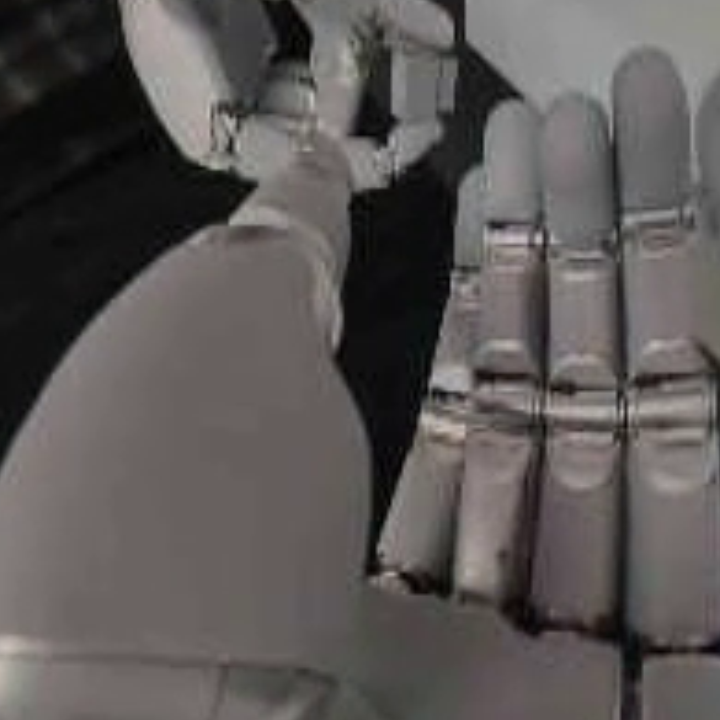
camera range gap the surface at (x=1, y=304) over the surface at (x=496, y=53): 33.0 inches
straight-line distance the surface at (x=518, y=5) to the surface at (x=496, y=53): 1.8 inches
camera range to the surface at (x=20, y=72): 44.8 inches
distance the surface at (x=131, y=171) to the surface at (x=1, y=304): 20.3 inches
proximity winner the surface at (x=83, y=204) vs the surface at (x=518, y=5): The surface at (x=518, y=5)
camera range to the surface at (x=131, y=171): 56.0 inches
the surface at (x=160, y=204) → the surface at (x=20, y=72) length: 21.4 inches
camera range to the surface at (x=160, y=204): 51.0 inches
